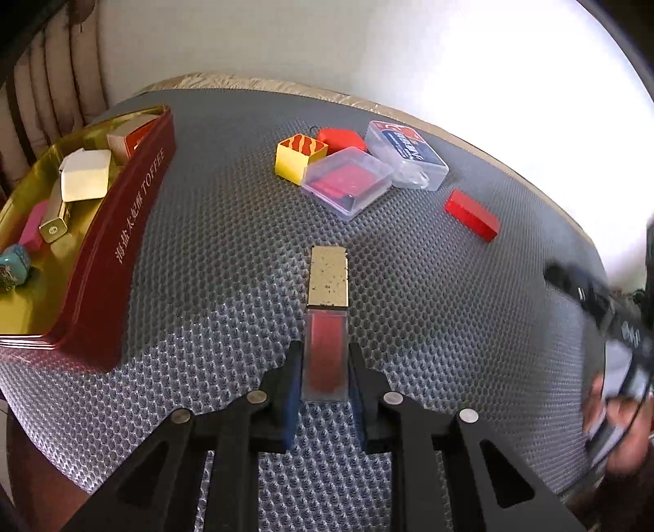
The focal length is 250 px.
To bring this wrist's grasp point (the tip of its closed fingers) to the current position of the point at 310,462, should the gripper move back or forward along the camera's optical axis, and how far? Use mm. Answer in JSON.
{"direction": "back", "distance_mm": 22}

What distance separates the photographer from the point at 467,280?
7.44 inches

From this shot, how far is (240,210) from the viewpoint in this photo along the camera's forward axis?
7.25 inches

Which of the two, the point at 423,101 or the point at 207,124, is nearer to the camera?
the point at 207,124

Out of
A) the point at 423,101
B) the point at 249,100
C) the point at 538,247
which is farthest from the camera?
the point at 423,101

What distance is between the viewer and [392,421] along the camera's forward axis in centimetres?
6.8

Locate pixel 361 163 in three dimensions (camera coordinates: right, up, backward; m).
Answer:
(0.034, 0.106, -0.206)

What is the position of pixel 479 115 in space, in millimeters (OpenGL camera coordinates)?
(319, 338, -353)

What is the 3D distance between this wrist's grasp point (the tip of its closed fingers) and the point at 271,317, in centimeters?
3.7

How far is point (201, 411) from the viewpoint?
0.11 metres

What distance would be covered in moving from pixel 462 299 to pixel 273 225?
158 millimetres

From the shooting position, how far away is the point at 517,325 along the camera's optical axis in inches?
6.94

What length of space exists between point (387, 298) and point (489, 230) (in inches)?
5.72

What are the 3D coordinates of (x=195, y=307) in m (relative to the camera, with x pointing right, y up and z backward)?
(-0.079, -0.016, -0.141)

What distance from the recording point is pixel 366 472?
0.11 meters

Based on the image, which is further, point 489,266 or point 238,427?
point 489,266

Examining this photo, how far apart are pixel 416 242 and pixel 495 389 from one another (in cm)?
13.6

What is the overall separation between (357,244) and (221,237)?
10.0 centimetres

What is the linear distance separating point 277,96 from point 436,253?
334 millimetres

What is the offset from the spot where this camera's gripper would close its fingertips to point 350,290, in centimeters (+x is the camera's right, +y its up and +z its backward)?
(1.9, 2.9, -3.9)

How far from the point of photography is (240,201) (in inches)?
7.47

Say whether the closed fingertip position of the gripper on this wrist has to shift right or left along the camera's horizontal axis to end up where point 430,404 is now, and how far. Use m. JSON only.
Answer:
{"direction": "right", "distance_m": 0.068}

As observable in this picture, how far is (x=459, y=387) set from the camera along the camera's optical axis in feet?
0.47

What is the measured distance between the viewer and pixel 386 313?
0.16 m

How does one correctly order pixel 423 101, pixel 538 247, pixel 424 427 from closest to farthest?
pixel 424 427, pixel 538 247, pixel 423 101

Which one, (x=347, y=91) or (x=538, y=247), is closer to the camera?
(x=538, y=247)

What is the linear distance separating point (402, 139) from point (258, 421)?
26.8 cm
